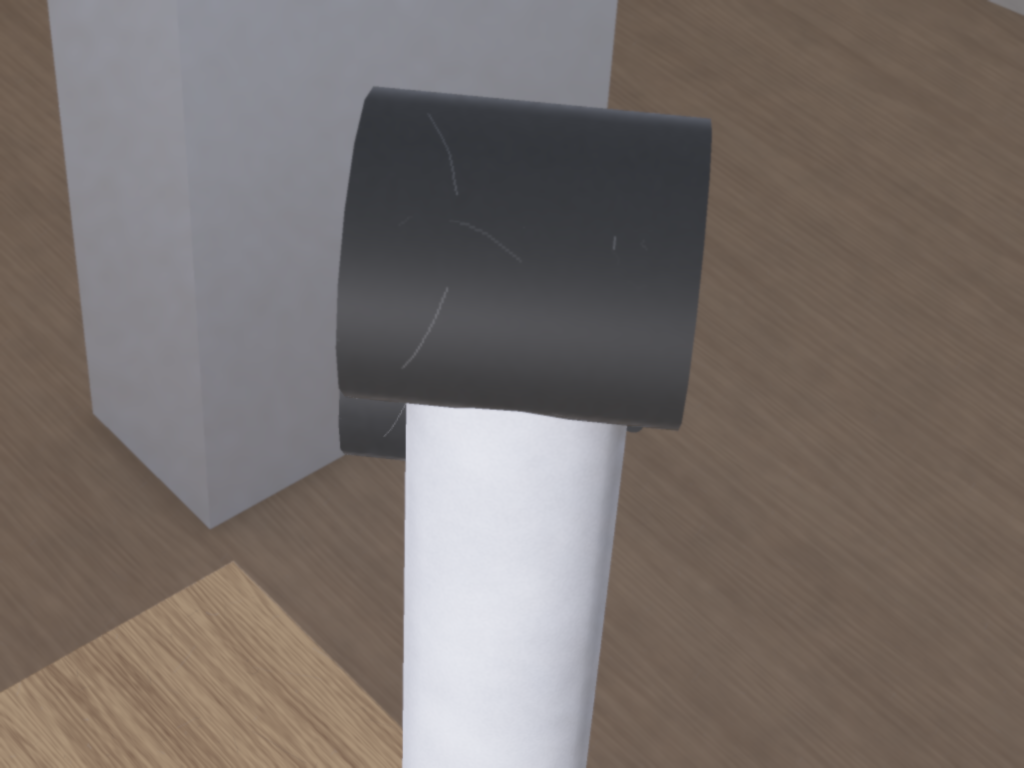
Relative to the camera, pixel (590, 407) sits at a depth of 45.5 cm.
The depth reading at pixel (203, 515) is 254.3 cm.
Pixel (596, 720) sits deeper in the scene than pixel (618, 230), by 194.3 cm.
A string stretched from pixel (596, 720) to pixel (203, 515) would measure 51.2 cm.
